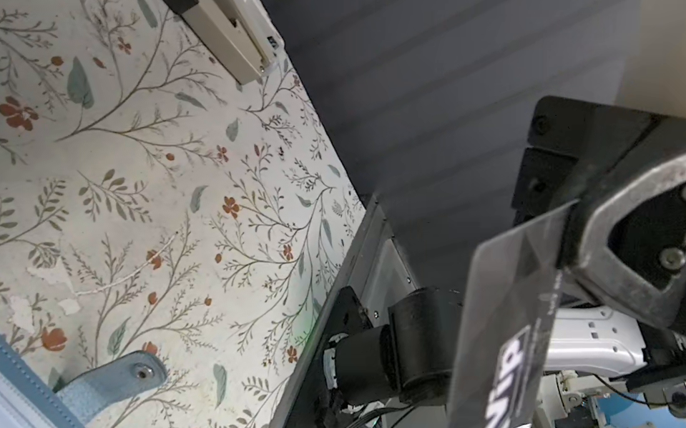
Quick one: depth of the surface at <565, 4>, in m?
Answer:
0.552 m
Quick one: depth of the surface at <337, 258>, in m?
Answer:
0.556 m
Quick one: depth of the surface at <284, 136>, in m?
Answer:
0.537 m
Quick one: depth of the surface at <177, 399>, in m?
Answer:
0.305 m
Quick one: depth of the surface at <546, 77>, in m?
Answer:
0.590 m
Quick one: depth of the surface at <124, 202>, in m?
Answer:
0.323 m
